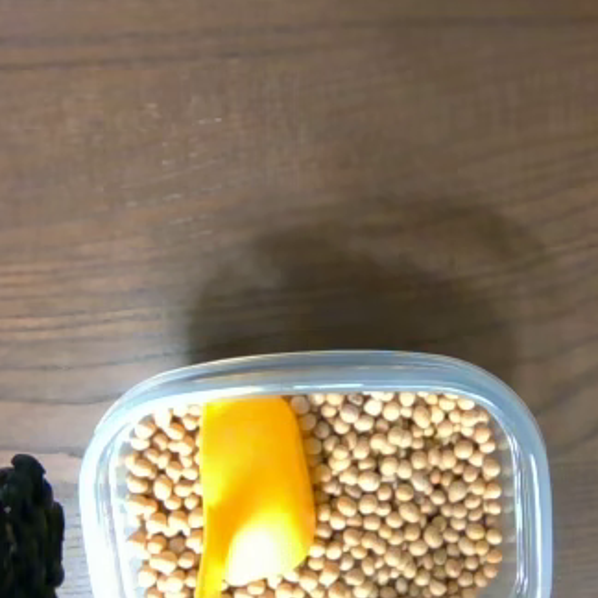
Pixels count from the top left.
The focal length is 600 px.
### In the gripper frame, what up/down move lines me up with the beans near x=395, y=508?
down 0.100 metres

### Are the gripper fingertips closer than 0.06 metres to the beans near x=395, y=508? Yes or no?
no

